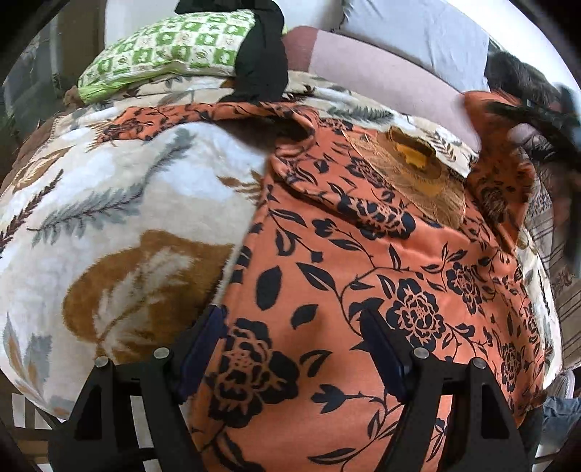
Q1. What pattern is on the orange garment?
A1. It has a pattern of black flowers and leaves.

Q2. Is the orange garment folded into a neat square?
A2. No, it is spread out over the bed.

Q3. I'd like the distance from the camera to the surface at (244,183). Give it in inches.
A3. 8.9 inches

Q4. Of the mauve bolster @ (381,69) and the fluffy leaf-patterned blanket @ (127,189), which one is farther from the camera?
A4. the mauve bolster

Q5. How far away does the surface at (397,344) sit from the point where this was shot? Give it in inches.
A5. 3.1 inches

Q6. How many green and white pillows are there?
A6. There is one green and white pillow.

